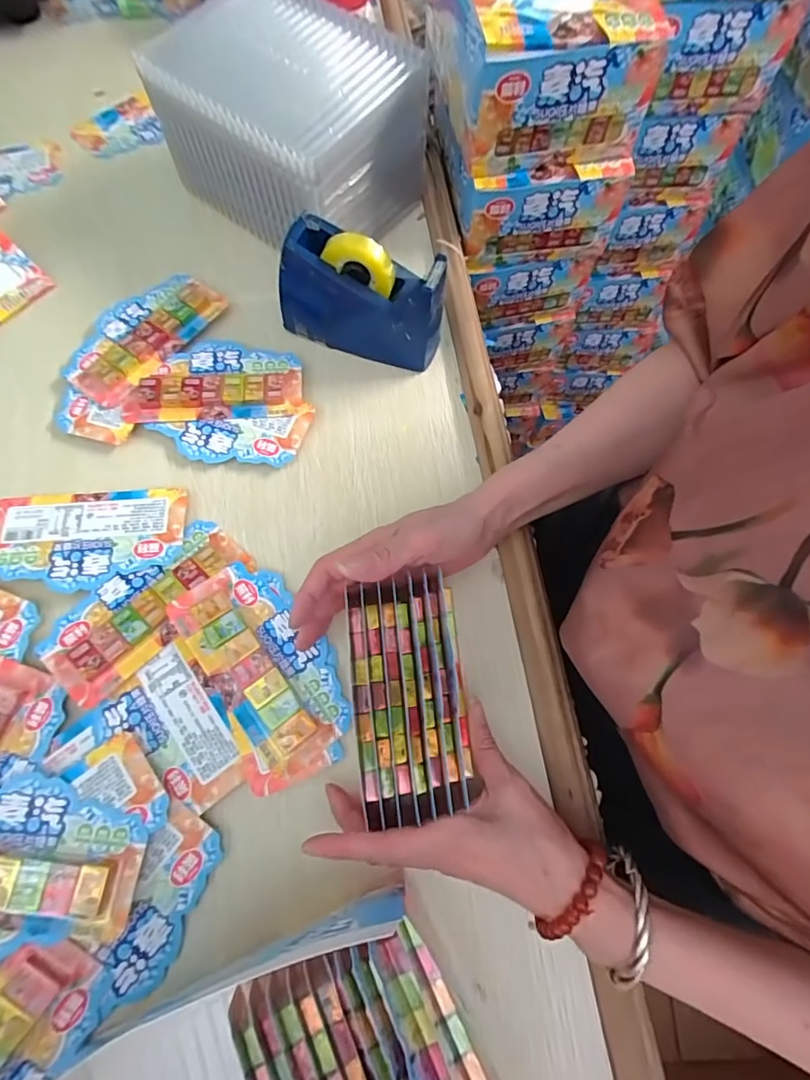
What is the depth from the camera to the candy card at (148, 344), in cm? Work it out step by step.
Edges: (75, 389), (200, 282)
Physical size across the view ≈ 14.5 cm
Size in pixels = √((200 − 75)² + (389 − 282)²) = 165 px
Focal length ≈ 510 px
Distance = focal length × physical size ÷ size in pixels = 510 × 14.5 ÷ 165 = 44.8 cm
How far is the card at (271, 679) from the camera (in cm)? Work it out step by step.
Edges: (222, 570), (319, 771)
Physical size across the view ≈ 15.5 cm
Size in pixels = √((319 − 222)² + (771 − 570)²) = 223 px
Distance = focal length × physical size ÷ size in pixels = 510 × 15.5 ÷ 223 = 35.4 cm
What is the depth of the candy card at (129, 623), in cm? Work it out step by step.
Edges: (58, 683), (224, 533)
Physical size across the view ≈ 16.1 cm
Size in pixels = √((224 − 58)² + (683 − 533)²) = 224 px
Distance = focal length × physical size ÷ size in pixels = 510 × 16.1 ÷ 224 = 36.7 cm
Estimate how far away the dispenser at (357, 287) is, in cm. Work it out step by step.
Edges: (279, 268), (442, 319)
Physical size across the view ≈ 14.3 cm
Size in pixels = √((442 − 279)² + (319 − 268)²) = 171 px
Distance = focal length × physical size ÷ size in pixels = 510 × 14.3 ÷ 171 = 42.6 cm
